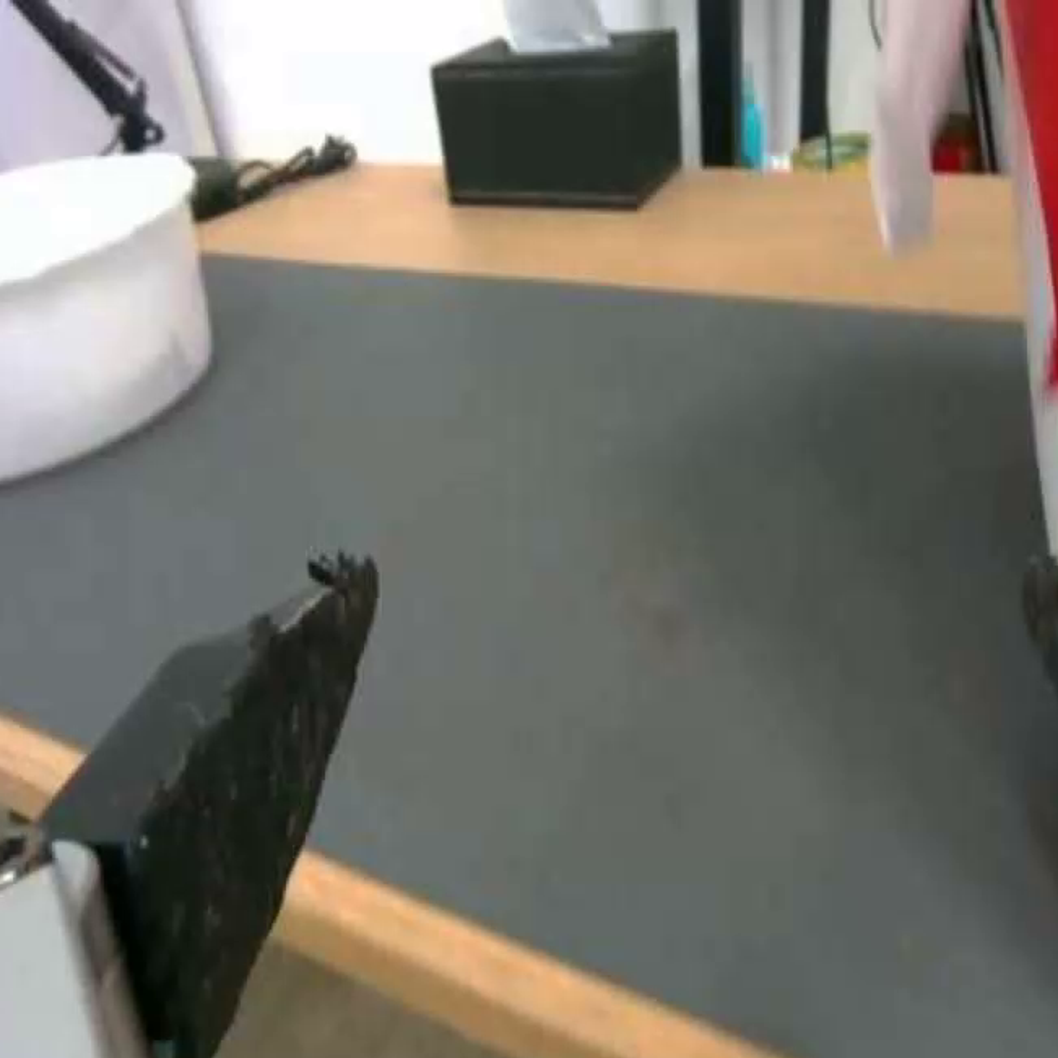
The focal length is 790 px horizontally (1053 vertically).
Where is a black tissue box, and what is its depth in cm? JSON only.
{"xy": [542, 127], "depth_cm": 71.2}
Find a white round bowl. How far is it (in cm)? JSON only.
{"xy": [33, 319], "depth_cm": 42.4}
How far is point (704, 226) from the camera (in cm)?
66.4
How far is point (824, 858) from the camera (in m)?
0.251
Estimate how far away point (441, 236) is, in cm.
71.9
